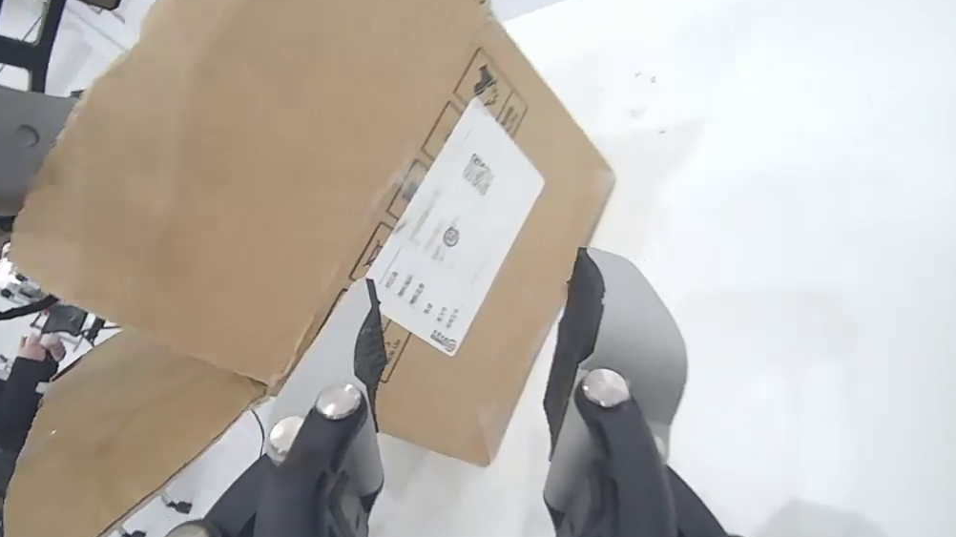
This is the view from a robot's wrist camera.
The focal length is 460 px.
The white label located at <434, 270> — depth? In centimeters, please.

Somewhere near 25.1 cm.

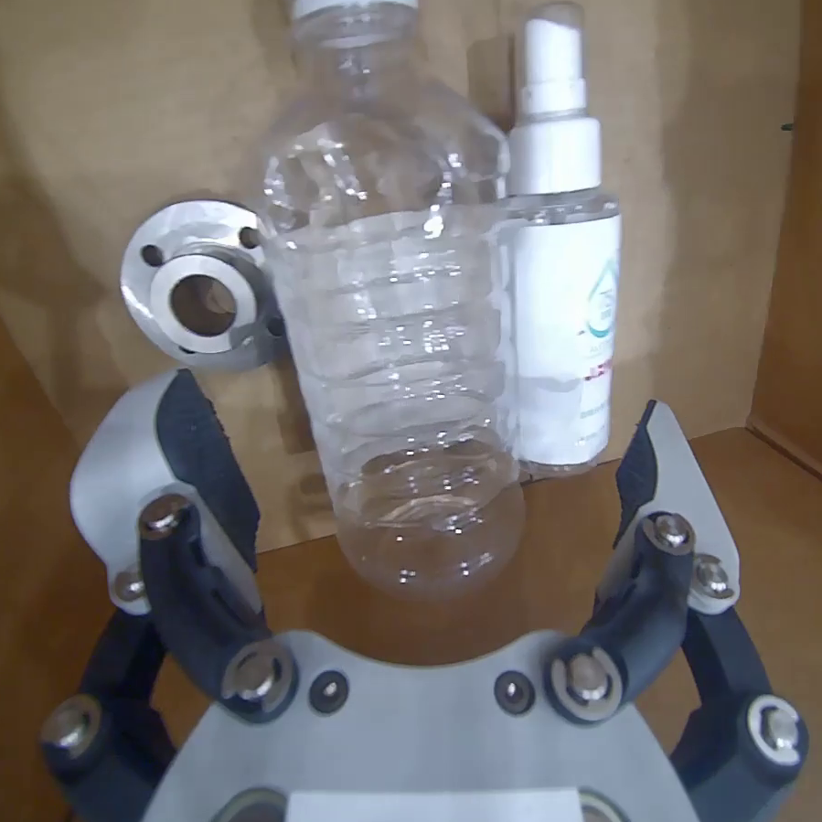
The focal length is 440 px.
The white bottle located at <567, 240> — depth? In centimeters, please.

Somewhere near 12.3 cm.

